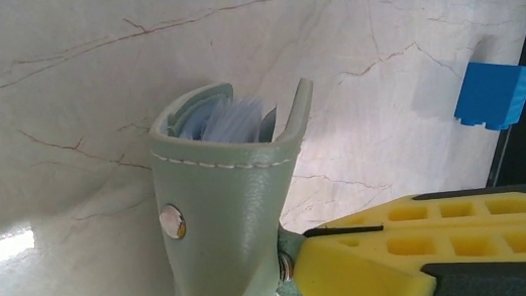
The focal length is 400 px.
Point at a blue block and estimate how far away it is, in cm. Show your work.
Pixel: (494, 91)
Opposite edges: (485, 126), (502, 64)
Size in pixels = sqrt((502 - 485)^2 + (126 - 64)^2) = 64 px
True size: about 4.1 cm
Depth = focal length * true size / size in pixels = 400 * 4.1 / 64 = 25.6 cm
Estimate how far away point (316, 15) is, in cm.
16.0
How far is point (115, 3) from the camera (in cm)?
10.8
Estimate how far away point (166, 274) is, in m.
0.150
